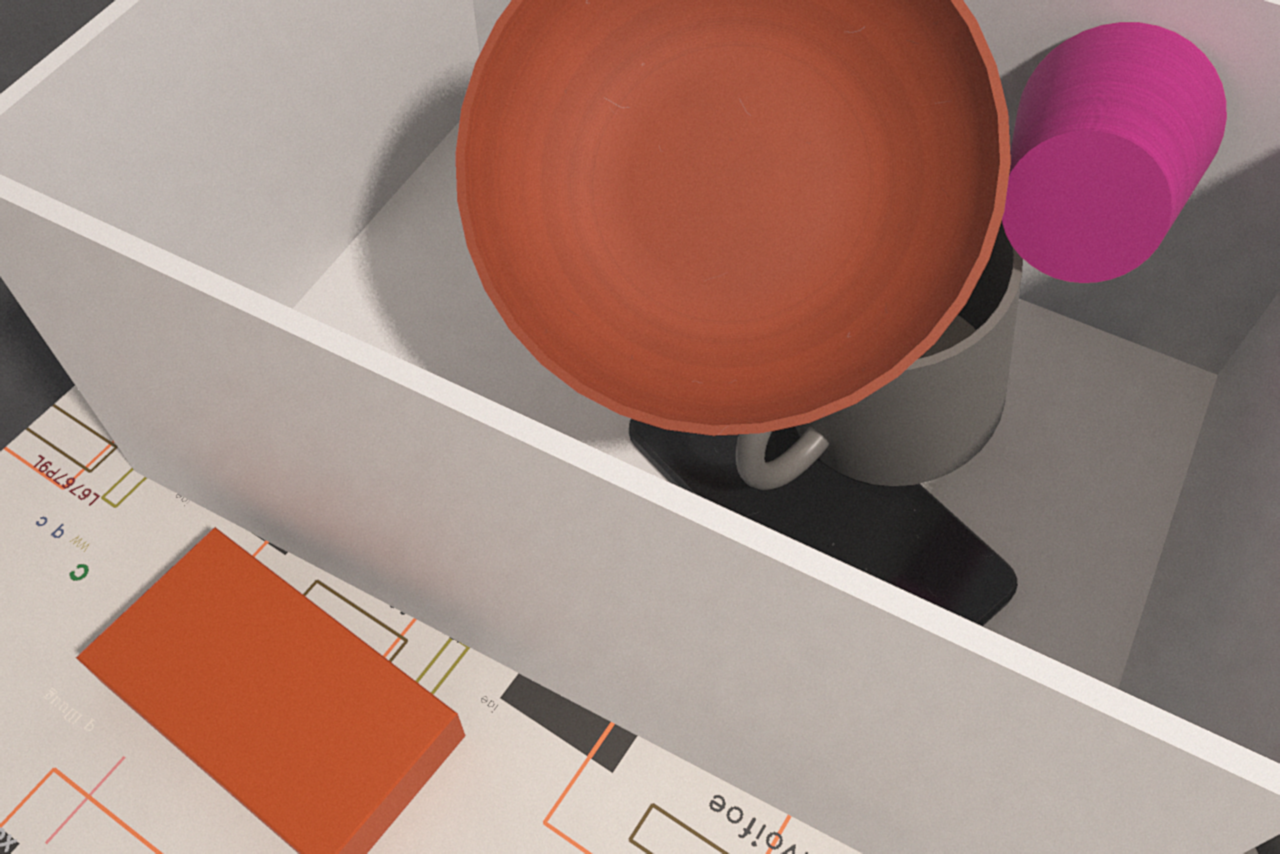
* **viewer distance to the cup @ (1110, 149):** 339 millimetres
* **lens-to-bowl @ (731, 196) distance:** 388 millimetres
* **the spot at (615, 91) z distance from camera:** 392 millimetres
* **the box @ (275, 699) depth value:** 391 millimetres
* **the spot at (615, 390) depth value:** 364 millimetres
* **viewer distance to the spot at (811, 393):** 361 millimetres
